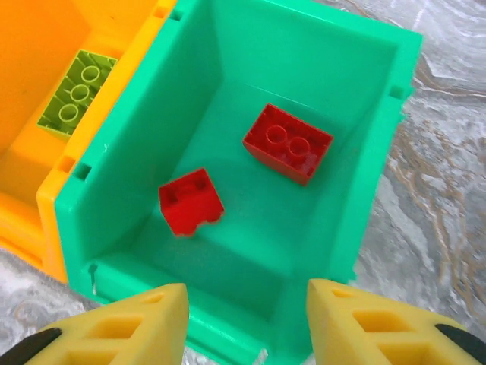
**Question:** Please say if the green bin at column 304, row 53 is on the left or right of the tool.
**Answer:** right

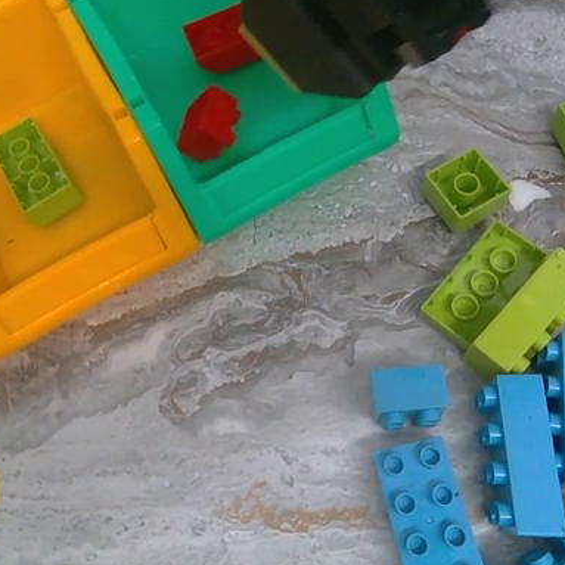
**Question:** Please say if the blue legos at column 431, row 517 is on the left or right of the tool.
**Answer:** right

